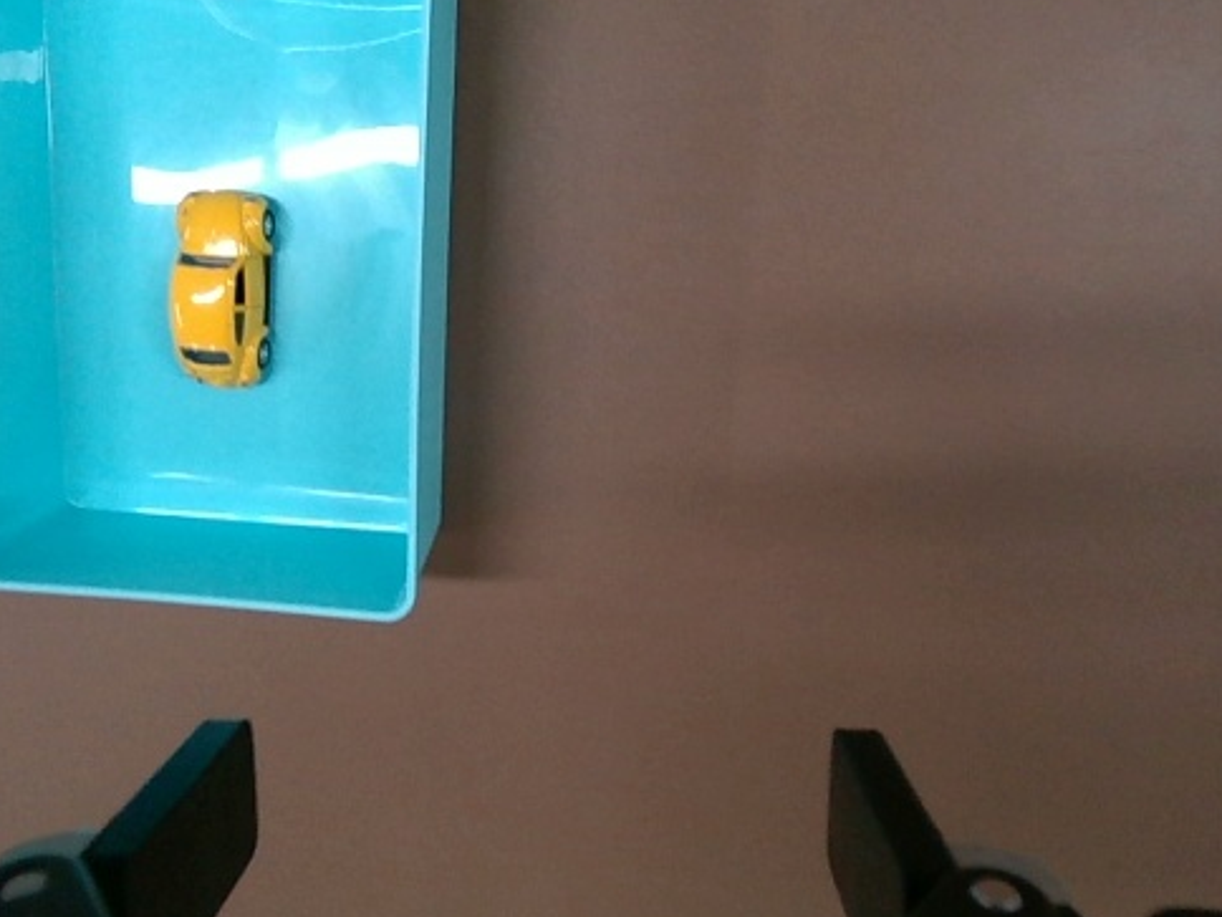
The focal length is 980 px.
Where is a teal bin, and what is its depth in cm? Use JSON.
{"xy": [112, 49], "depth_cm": 51.3}
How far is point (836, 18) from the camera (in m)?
0.495
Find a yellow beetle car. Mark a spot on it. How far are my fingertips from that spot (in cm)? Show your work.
Where the fingertips would meet: at (544, 785), depth ≈ 16.4 cm
Yellow beetle car: at (220, 304), depth ≈ 50.3 cm
Forward = object depth - fingertip depth = 50.3 - 16.4 = 33.9 cm
Right of the fingertips ≈ -18.8 cm
Down from the fingertips ≈ -11.9 cm
Total distance = sqrt(forward^2 + right^2 + down^2) = sqrt(33.9^2 + (-18.8)^2 + (-11.9)^2) = 40.5 cm
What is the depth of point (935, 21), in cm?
49.4
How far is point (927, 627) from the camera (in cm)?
55.4
